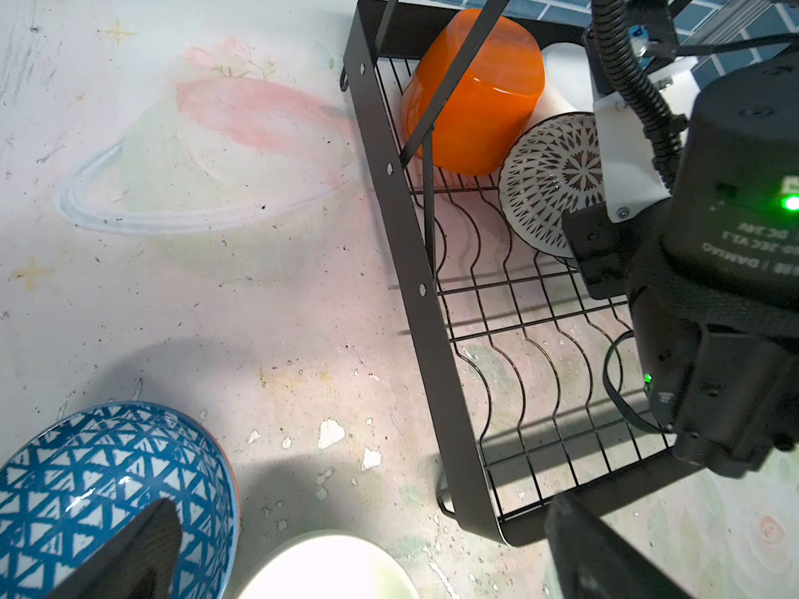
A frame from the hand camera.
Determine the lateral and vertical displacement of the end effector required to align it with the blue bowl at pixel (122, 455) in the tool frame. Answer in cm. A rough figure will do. To center the blue bowl at pixel (122, 455) on the tool axis, the gripper moves 14 cm left and 9 cm down.
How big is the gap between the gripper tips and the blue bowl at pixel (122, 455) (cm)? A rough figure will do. The distance from the fingertips to the blue bowl is 18 cm.
